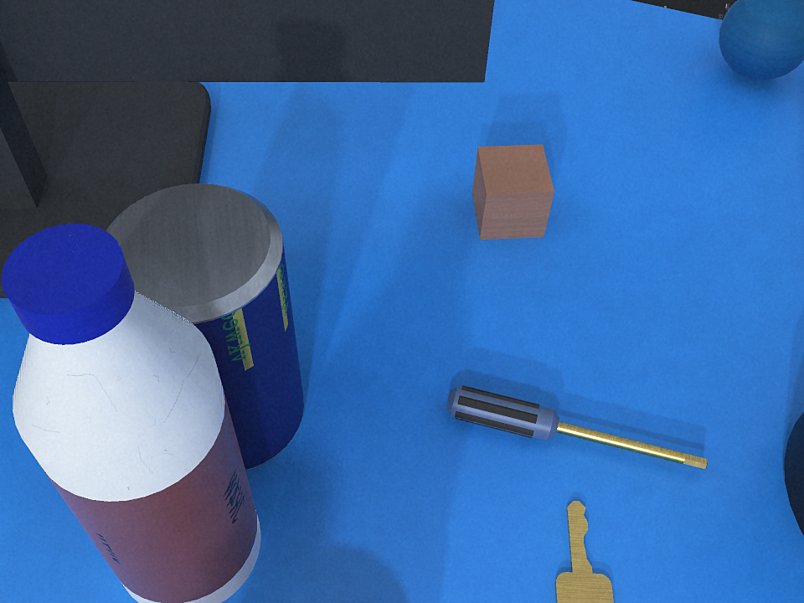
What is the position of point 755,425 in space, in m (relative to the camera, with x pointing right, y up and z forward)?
(0.167, -0.058, 0.408)

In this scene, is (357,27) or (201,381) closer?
(201,381)

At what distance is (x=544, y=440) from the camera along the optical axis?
400mm

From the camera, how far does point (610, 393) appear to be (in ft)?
1.367

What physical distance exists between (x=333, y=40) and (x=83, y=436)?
24.7 centimetres

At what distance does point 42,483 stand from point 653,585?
26.8 cm

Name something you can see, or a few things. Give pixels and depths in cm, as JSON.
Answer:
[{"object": "bottle", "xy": [130, 420], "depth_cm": 24.1}, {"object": "can", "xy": [226, 296], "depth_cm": 29.4}]

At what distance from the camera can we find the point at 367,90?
548 millimetres

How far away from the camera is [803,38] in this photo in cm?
52.2

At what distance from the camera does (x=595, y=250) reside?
47.1cm

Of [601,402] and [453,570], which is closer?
[453,570]

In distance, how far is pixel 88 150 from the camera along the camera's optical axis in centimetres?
49.5

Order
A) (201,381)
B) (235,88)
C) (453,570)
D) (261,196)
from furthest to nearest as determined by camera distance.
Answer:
(235,88) > (261,196) > (453,570) > (201,381)

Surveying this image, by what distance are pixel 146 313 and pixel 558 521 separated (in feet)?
0.705

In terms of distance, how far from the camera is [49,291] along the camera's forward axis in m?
0.215

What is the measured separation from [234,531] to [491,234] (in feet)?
0.730

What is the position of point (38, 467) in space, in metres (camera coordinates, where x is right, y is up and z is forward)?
(-0.163, -0.074, 0.386)

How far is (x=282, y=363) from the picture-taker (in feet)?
1.133
